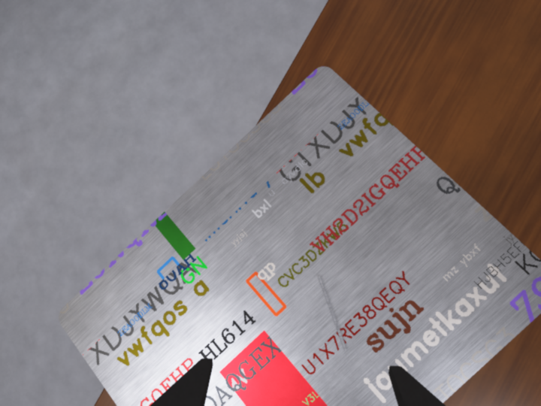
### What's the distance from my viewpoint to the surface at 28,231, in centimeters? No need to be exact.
118 centimeters

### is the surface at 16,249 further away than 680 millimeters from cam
Yes

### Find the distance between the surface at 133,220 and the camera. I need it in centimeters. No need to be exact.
113 centimeters

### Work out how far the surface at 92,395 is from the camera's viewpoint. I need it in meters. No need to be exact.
1.07 meters

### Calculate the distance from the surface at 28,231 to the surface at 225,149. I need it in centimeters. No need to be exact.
64 centimeters

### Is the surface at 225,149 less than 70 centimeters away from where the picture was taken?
No

